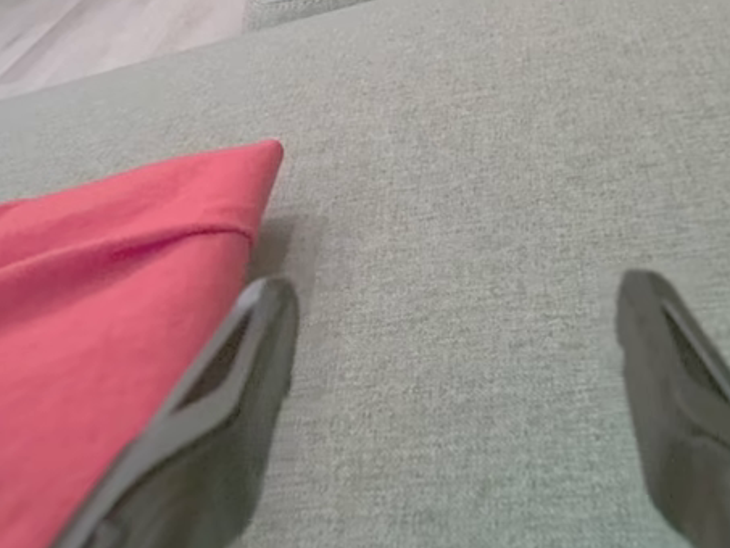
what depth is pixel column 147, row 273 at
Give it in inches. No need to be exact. 8in
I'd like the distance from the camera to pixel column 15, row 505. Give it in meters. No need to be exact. 0.17m
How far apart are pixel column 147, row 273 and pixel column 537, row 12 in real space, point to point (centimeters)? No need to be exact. 19cm
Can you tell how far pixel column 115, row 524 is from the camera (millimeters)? 75mm
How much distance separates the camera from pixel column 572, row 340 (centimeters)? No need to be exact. 18cm
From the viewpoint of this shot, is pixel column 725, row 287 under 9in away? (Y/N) Y
